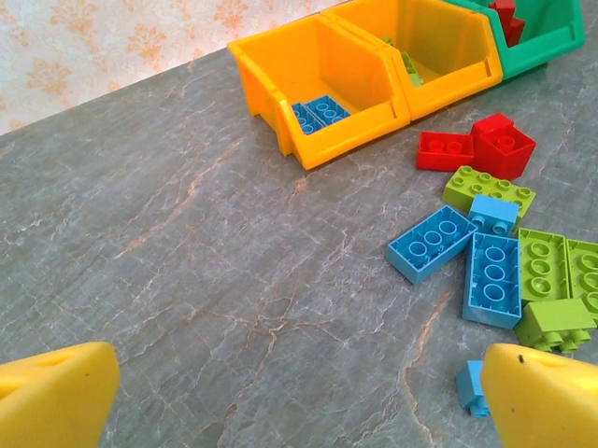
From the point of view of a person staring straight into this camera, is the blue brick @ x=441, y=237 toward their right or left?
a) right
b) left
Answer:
b)
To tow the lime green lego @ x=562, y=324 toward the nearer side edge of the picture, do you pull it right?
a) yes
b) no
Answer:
a)
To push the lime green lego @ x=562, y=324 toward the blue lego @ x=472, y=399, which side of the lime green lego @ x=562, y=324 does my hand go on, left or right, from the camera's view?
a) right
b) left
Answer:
a)
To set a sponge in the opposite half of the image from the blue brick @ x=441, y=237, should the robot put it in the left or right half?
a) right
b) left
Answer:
b)
